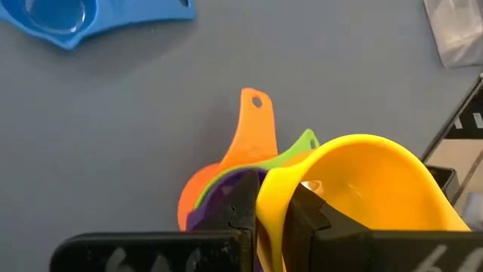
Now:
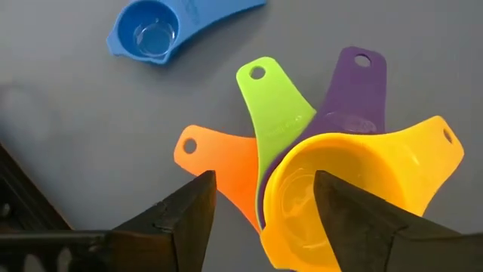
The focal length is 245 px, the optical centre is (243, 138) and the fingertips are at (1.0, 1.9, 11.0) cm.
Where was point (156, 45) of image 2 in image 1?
[57, 20]
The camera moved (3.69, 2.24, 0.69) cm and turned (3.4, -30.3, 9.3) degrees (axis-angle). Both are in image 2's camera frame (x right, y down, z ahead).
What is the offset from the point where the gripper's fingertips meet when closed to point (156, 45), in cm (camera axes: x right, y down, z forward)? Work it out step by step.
In image 1: (57, 20)
Lens distortion: small
Corrected for the turn = (57, 20) rotated by (-3.4, 30.3, -9.3) degrees = (204, 75)
Shift in x = 204 - 156 = 48 px
Pixels from centre = 204 - 243 = -39 px
Depth = (focal length × move right - pixels from centre × move ahead) / shift = (245 × 3.69 - (-39) × 0.69) / 48 = (904.05 - (-26.91)) / 48 = 930.96 / 48 = 19.4 cm
Right of the camera = (x - centre x) × depth / focal length = (156 - 243) × 19.4 / 245 = -6.9 cm
Down from the camera = (y - centre y) × depth / focal length = (45 - 138) × 19.4 / 245 = -7.4 cm
From the fingertips = (right, down, depth) - fingertips = (-6.9, -7.4, 19.4) - (1.0, 1.9, 11.0) = (-7.9, -9.3, 8.4) cm
Between the fingers? no
